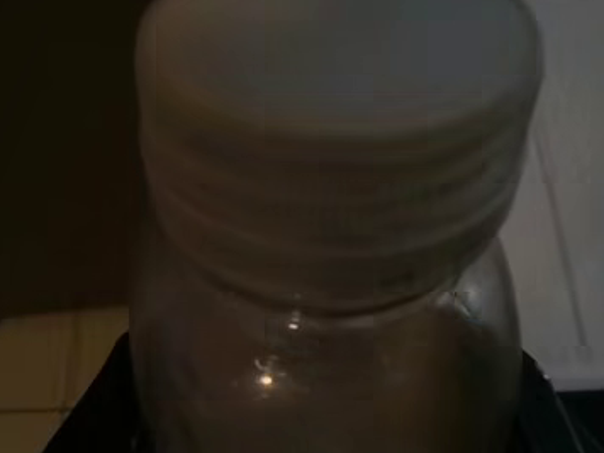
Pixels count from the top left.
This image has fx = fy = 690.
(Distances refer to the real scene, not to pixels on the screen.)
Question: What is the distance between point [535, 431] and point [589, 163], measured point to point?
Answer: 33.7 inches

Question: Depth to point [19, 302], please.
Answer: 30.0 inches

Question: Depth reading at point [589, 163]?
Answer: 33.8 inches

Question: camera to point [570, 357] distance pls
Answer: 29.6 inches

Question: Estimate the camera's range to point [535, 431].
Answer: 2.8 inches

Question: Check whether point [360, 428] lies at a greater depth than point [586, 206].
Answer: No

